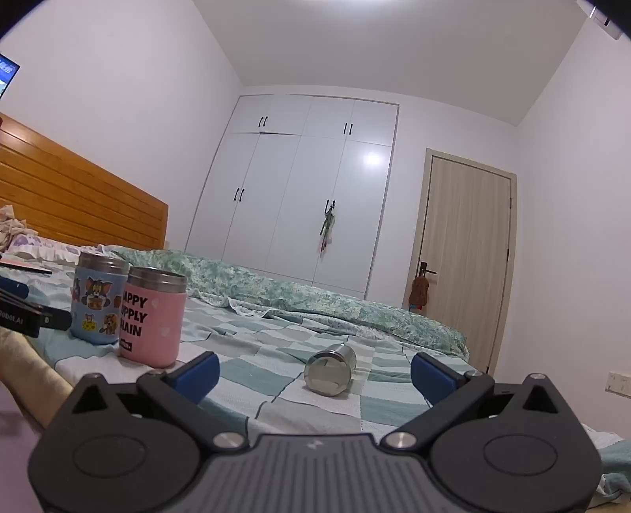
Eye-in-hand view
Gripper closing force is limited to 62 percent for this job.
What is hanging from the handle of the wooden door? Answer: A reddish-brown item
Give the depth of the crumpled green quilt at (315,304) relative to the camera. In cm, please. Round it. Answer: Roughly 117 centimetres
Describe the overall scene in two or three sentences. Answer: This is a bedroom with white walls, seen from low down over a bed with a wooden headboard and checked bedding. Several cup-like containers are on the bed, and a gripper is at the bottom of the view. A tall white wardrobe and a light wooden door are in the background.
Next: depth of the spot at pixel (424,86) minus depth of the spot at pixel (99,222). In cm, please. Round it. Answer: Roughly 79 centimetres
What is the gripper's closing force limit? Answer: 62 percent
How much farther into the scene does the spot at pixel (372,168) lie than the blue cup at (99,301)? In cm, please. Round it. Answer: Roughly 213 centimetres
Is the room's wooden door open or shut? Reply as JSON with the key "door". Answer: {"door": "shut"}
